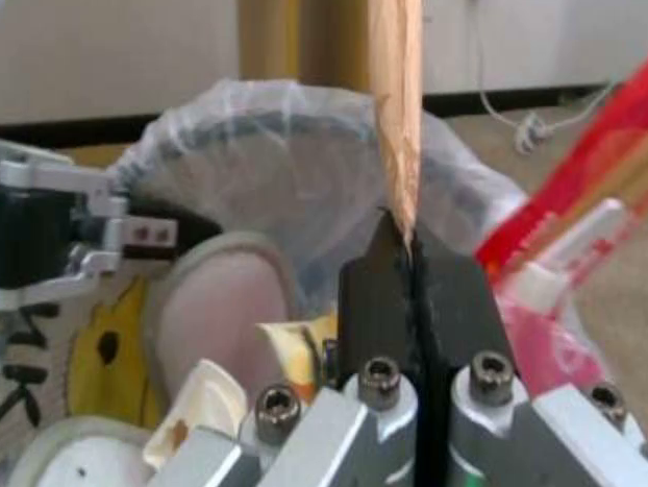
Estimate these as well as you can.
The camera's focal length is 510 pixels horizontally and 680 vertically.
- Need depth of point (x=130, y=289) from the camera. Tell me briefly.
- Close to 0.248m.
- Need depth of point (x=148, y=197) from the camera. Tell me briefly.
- Close to 0.224m.
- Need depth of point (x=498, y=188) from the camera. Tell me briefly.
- Close to 0.207m.
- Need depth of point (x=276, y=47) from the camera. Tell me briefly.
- Close to 0.599m.
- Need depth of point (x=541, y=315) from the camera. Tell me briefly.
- Close to 0.152m.
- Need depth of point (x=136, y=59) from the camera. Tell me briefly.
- Close to 1.134m.
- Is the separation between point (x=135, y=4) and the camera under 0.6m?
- no
